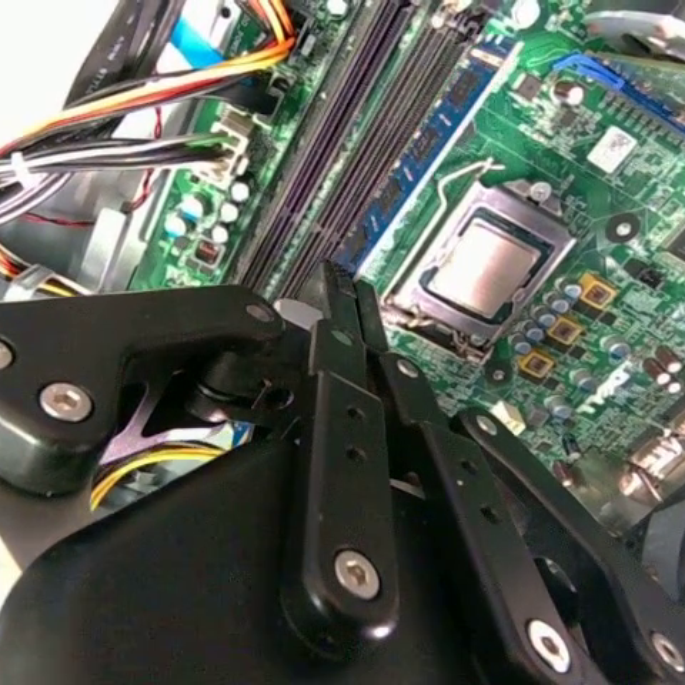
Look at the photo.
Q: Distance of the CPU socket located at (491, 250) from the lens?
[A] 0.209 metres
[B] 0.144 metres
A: [A]
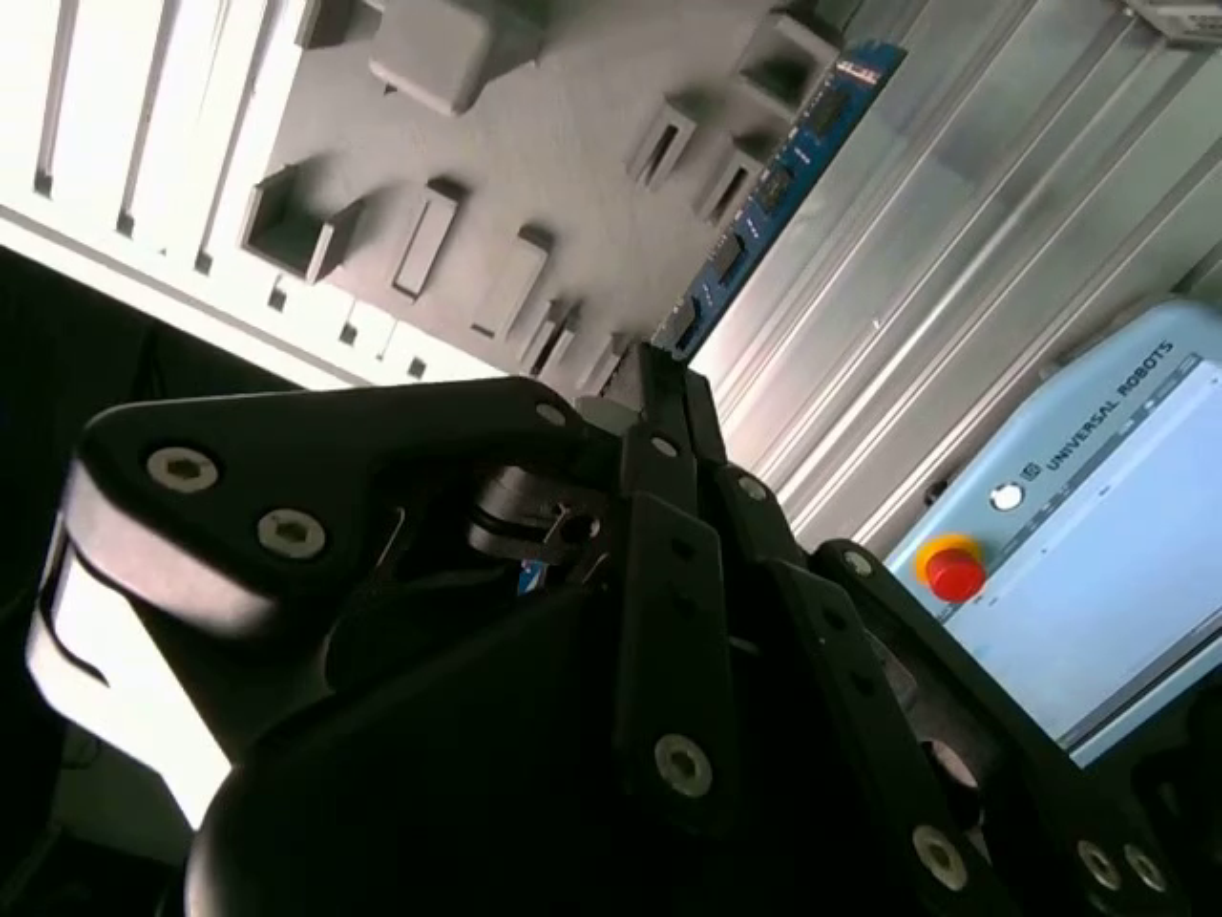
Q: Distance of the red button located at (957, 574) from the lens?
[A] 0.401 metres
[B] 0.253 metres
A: [A]
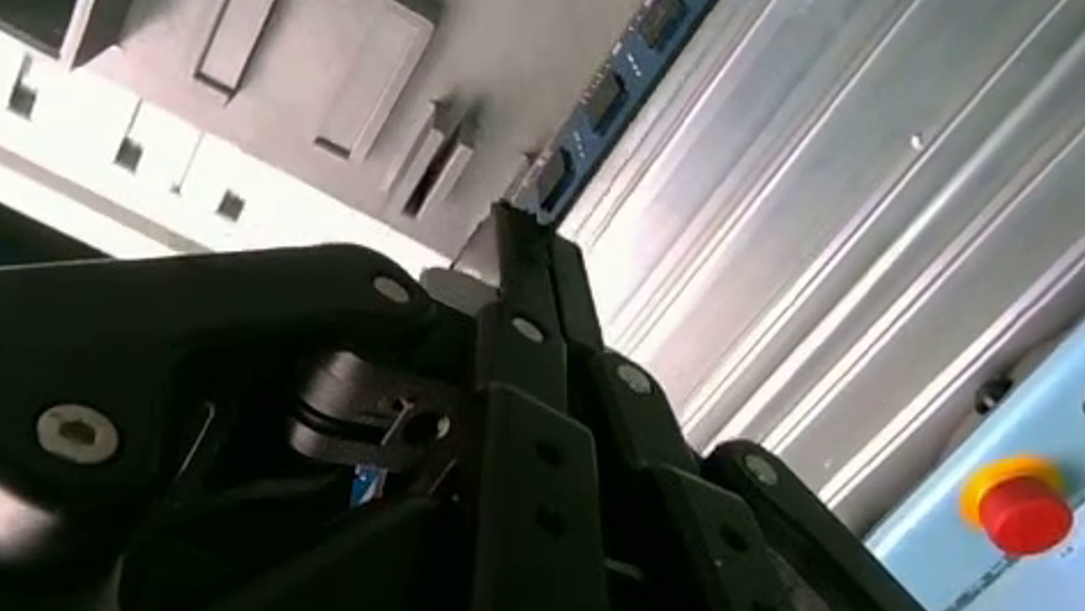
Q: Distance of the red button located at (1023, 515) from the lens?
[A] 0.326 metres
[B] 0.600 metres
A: [A]
